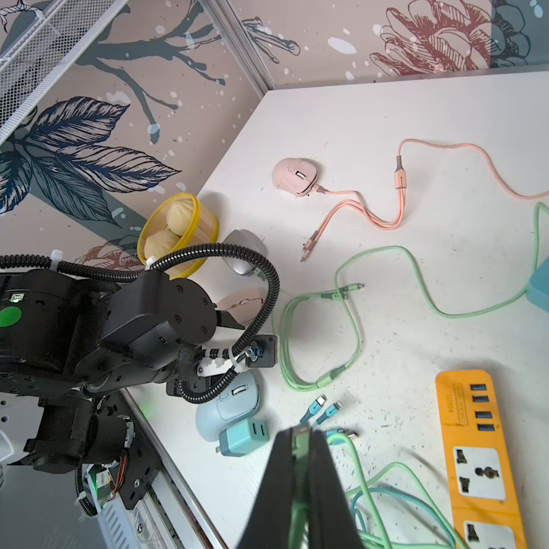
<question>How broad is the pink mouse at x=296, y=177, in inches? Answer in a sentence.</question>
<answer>The span of the pink mouse at x=296, y=177 from edge to edge is 2.5 inches.</answer>
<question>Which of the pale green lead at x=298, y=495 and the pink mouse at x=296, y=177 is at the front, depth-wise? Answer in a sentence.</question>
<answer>Between the pale green lead at x=298, y=495 and the pink mouse at x=296, y=177, the one more in the foreground is the pale green lead.</answer>
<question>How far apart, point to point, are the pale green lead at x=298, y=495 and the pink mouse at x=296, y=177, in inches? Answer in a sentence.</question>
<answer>The direct distance between the pale green lead at x=298, y=495 and the pink mouse at x=296, y=177 works out to 20.2 inches.</answer>
